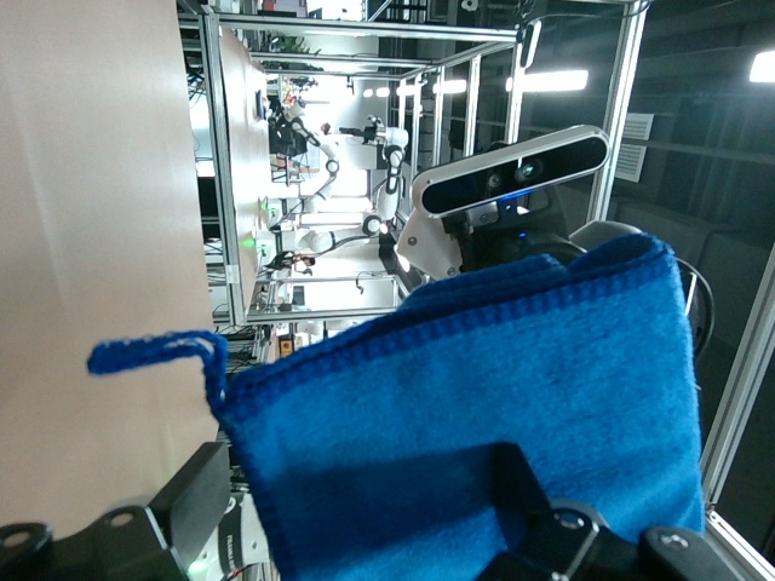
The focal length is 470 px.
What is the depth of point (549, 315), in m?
0.135
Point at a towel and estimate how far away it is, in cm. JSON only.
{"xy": [365, 435], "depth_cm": 13.3}
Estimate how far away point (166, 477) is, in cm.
79.1
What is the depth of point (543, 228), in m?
0.307
